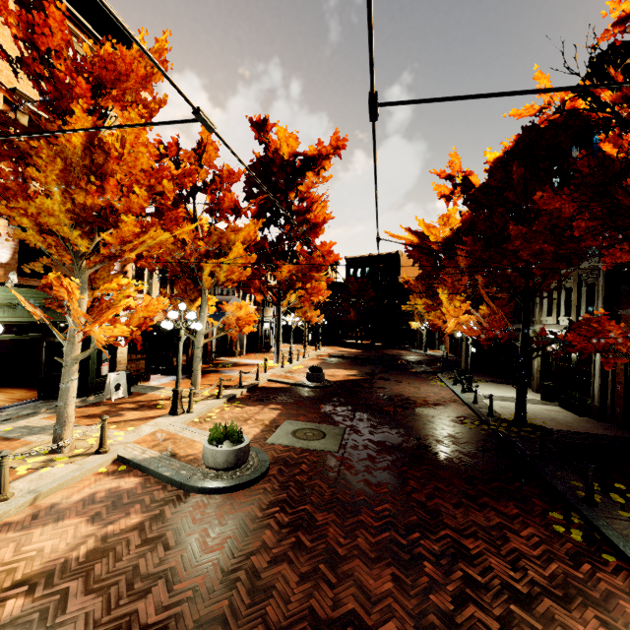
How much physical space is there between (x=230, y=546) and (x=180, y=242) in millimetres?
9643

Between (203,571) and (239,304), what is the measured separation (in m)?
9.06

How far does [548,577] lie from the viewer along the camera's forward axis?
4.58m

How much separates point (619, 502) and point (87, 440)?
1221cm

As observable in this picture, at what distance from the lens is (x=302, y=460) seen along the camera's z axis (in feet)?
26.0

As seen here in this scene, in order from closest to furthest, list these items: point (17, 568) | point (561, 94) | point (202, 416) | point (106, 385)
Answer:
point (17, 568), point (561, 94), point (202, 416), point (106, 385)

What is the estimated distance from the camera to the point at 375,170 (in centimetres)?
314

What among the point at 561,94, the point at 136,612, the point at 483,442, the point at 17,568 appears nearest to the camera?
the point at 136,612

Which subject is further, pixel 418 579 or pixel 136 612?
pixel 418 579

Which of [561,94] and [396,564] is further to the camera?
[561,94]

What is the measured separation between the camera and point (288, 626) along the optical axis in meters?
3.65

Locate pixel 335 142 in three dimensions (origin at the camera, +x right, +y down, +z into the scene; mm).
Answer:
(1415, -12117, 22094)

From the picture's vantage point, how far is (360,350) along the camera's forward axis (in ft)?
122

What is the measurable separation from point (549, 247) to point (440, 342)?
122ft

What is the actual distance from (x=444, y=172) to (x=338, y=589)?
1253 cm

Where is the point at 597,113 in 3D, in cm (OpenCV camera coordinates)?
(583, -416, 652)

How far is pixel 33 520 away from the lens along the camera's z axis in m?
5.21

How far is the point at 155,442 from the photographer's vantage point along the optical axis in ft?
27.0

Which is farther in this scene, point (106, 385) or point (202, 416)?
point (106, 385)

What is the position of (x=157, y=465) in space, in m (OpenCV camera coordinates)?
(-3.47, 3.32, 6.96)

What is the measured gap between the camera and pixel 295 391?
50.0 ft

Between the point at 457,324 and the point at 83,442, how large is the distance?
58.7ft

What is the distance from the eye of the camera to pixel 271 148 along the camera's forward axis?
20.6 meters
